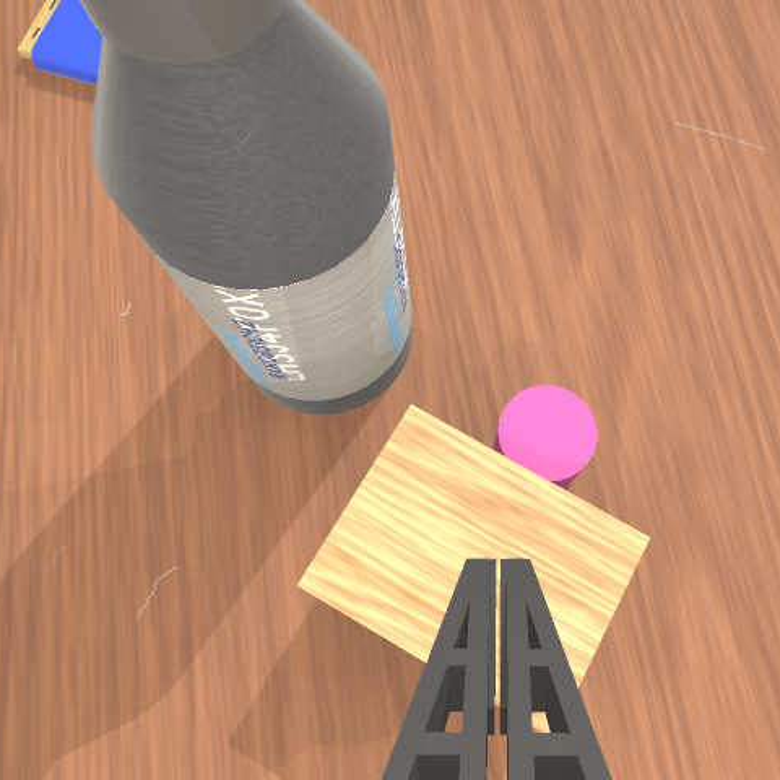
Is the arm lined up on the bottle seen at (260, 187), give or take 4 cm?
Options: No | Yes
No
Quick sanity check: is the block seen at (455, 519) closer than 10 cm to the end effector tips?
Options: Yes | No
Yes
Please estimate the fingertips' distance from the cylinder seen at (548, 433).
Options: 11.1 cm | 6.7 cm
6.7 cm
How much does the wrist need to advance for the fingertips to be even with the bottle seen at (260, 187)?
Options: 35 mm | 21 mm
21 mm
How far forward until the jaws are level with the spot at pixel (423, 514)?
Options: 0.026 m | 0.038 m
0.038 m
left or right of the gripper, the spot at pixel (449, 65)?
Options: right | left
left
